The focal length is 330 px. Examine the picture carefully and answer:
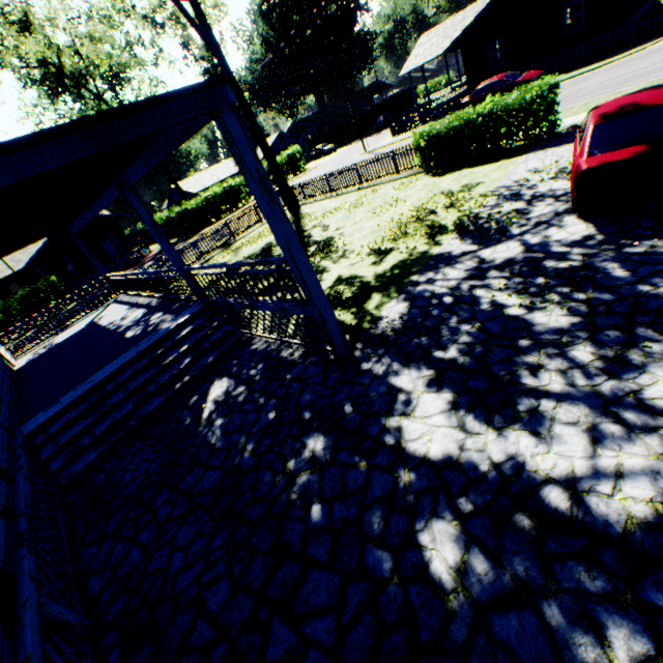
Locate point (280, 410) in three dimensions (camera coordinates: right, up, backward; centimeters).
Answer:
(-88, -137, -571)

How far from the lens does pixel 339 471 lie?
423 cm

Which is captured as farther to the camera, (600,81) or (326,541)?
(600,81)

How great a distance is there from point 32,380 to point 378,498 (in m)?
11.5

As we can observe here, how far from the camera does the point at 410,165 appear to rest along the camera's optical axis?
54.3 feet

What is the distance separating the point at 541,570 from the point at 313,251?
37.4 feet

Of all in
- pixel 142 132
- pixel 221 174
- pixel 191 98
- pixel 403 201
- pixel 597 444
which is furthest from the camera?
pixel 221 174

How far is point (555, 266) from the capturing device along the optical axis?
5.83m

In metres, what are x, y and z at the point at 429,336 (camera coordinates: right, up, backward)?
(1.68, -0.08, -5.70)

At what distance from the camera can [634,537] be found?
2.63 meters

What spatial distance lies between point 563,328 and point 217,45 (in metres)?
20.7

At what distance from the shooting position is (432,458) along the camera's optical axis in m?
3.87

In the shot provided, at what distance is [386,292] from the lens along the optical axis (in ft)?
24.9

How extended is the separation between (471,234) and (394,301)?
2.98 metres

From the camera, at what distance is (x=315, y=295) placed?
18.0ft

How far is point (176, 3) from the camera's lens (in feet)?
53.8

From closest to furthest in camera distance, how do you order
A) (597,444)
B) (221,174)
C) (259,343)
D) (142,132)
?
1. (597,444)
2. (142,132)
3. (259,343)
4. (221,174)

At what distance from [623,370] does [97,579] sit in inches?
278

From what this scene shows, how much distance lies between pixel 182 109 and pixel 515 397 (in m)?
5.20

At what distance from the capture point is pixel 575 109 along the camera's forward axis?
44.0 ft

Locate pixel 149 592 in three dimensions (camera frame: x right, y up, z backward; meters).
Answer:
(-2.17, -3.11, -3.96)

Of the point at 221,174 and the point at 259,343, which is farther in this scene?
the point at 221,174
